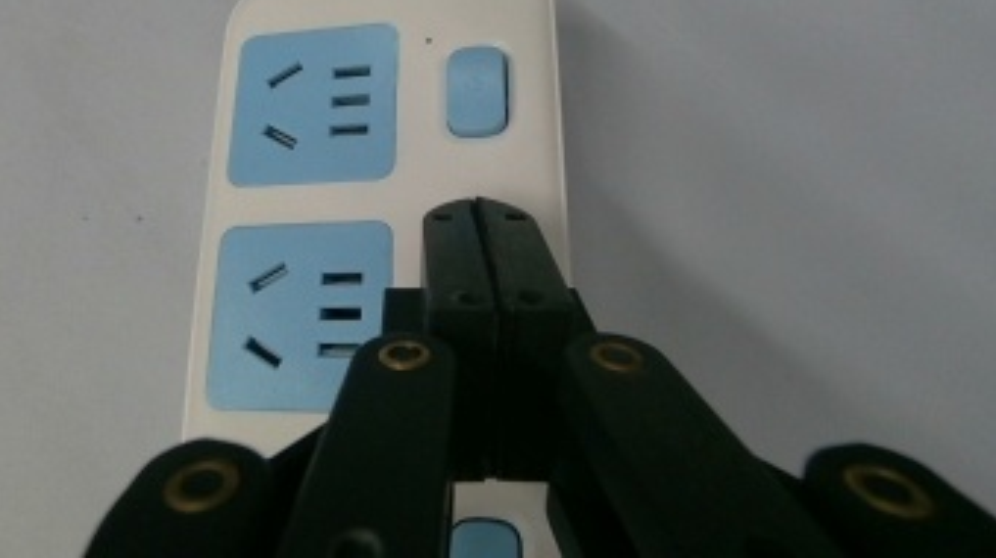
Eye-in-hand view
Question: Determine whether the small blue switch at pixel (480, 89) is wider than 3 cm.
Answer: no

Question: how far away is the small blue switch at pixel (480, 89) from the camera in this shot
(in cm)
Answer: 12.0

